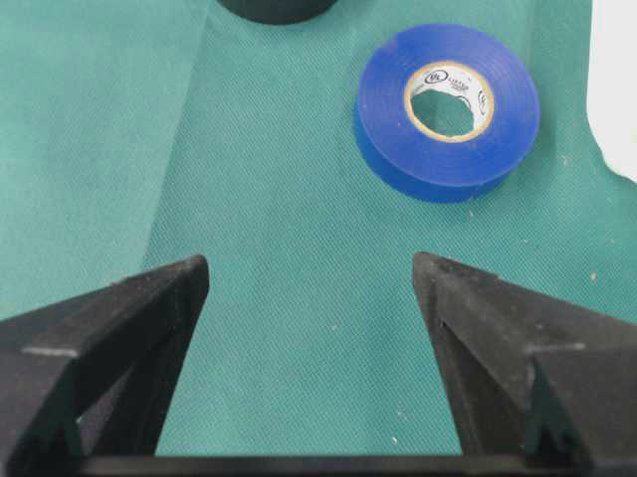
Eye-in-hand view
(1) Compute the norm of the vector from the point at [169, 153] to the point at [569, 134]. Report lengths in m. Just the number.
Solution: 0.172
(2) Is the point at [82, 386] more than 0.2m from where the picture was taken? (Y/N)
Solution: N
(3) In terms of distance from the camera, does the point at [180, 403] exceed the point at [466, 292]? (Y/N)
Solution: Y
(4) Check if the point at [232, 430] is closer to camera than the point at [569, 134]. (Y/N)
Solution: Y
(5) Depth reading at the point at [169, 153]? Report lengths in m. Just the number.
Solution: 0.268
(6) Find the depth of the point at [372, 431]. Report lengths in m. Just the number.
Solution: 0.238
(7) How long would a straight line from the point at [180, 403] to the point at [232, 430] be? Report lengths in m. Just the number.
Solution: 0.021
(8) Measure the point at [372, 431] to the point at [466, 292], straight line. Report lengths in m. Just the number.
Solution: 0.138
